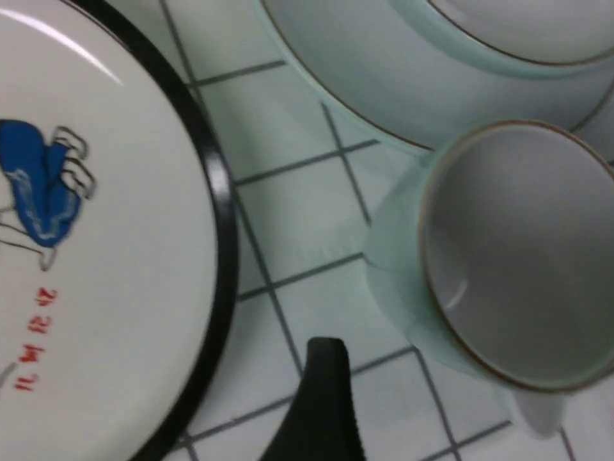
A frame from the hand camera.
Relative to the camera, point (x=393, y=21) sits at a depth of 23.5 cm.
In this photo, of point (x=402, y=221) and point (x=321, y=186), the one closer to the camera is point (x=402, y=221).
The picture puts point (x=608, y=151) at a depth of 26.7 cm.
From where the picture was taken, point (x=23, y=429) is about 17.9 cm away.
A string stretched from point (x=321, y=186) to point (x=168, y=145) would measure 6.3 cm.
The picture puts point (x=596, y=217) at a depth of 17.8 cm.
